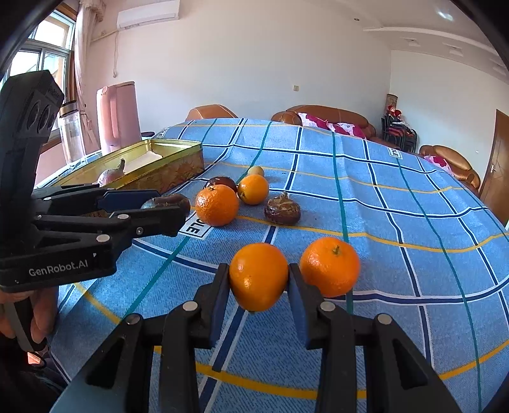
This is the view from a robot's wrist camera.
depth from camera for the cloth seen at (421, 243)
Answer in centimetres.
17.9

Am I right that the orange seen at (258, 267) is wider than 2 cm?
yes

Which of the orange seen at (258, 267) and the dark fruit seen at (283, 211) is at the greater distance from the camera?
dark fruit

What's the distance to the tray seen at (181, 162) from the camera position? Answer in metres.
0.282

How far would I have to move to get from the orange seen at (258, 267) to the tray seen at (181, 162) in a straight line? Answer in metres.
0.245

